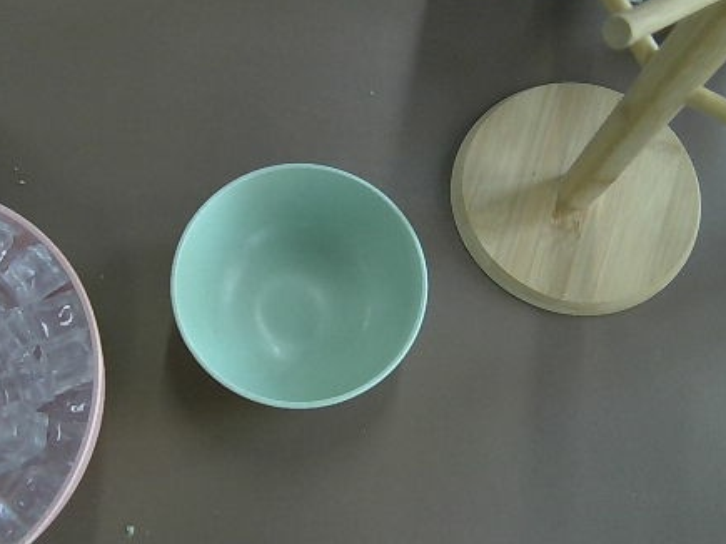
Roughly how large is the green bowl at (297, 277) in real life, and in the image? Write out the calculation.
True span ≈ 13.3 cm
Edge pixels: (172, 286), (426, 286)
Apparent span = 426 - 172 = 254 px
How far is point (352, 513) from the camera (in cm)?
42.7
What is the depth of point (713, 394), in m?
0.446
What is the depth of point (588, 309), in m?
0.453
